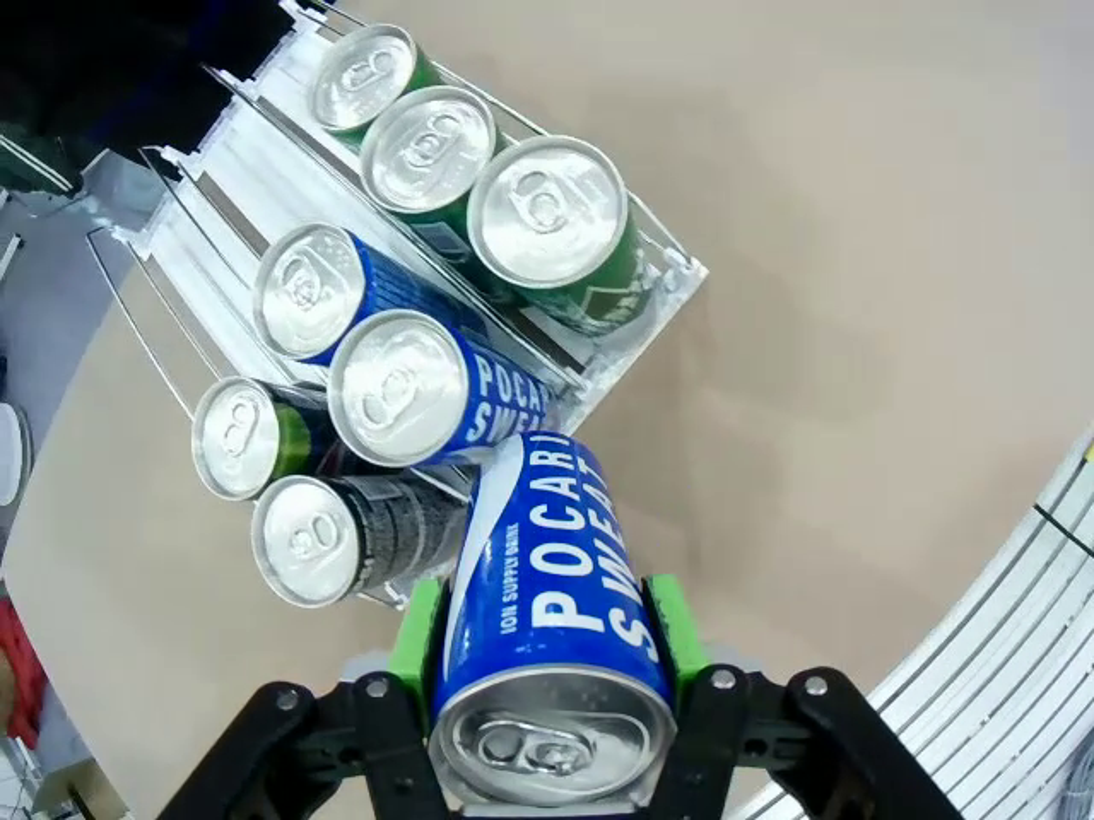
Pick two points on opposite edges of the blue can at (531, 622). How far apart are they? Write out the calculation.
Real span ≈ 4.6 cm
Opposite edges: (445, 622), (650, 622)
Span in the image = 650 − 445 = 205 px
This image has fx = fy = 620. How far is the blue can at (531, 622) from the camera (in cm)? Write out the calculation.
Distance = focal length × real span / span in the image = 620 × 4.6 / 205 = 13.9 cm
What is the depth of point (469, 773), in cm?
10.8
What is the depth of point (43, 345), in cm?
172.0
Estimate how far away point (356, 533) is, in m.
0.22
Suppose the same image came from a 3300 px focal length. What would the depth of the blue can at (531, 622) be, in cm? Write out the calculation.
Distance = focal length × real span / span in the image = 3300 × 4.6 / 205 = 74.0 cm
